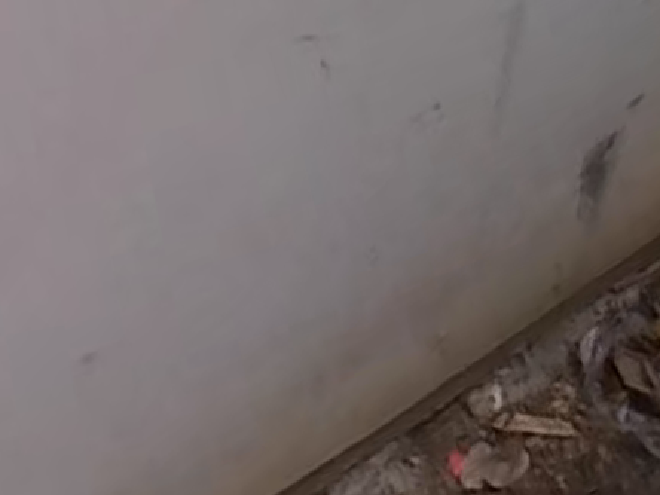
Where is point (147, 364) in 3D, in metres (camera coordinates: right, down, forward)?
(-0.121, 0.078, 0.717)

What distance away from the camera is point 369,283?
2.612ft

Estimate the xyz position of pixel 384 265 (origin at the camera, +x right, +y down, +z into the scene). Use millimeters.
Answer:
(43, 14, 789)

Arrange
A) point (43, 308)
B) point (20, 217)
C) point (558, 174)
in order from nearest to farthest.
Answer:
point (20, 217)
point (43, 308)
point (558, 174)

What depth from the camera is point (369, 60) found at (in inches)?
24.27

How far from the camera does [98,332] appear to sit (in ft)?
2.164

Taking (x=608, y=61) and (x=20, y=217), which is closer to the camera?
(x=20, y=217)

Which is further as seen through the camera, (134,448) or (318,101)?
(134,448)

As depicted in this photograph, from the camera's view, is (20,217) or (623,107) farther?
(623,107)

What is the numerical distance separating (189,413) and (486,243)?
0.273m

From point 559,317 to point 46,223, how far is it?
0.698 m

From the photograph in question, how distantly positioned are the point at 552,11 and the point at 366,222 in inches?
7.99

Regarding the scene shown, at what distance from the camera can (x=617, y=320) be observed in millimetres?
1142

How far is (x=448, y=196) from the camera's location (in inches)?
30.40

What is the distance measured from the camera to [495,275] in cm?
88.9

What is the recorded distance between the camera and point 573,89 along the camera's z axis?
786 millimetres

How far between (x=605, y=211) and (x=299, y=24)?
1.629ft

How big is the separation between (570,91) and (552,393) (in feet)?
1.444

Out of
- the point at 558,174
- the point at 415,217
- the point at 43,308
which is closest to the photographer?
the point at 43,308

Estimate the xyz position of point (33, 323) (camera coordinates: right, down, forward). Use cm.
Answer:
(-16.7, 4.2, 61.1)

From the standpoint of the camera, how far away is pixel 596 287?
1121 millimetres

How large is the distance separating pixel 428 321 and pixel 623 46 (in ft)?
0.941

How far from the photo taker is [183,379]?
75.3cm
